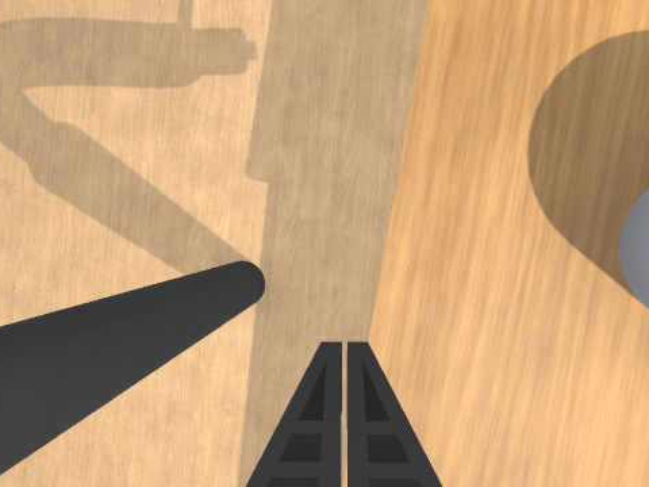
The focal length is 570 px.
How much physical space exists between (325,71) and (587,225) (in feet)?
2.986

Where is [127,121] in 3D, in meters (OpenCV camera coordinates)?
(-0.382, -0.238, 1.115)

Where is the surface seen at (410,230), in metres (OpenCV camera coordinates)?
(0.036, -0.005, 0.240)

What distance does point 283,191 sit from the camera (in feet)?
3.591

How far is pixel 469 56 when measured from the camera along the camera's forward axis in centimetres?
23.5

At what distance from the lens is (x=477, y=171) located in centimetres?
23.7

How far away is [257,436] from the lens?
111.5cm

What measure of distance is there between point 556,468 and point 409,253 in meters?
0.108

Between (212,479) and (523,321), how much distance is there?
1032 millimetres

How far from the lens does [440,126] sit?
0.779 ft

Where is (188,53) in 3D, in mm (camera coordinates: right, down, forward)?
(-261, -364, 1101)

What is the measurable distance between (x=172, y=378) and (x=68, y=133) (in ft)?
1.710

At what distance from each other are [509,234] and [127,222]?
0.999 m

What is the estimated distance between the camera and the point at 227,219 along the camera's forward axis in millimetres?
1106

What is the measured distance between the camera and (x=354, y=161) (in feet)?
3.547

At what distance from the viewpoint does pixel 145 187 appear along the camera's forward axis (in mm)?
1117

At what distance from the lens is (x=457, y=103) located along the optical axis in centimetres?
23.6

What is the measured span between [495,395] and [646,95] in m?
0.137
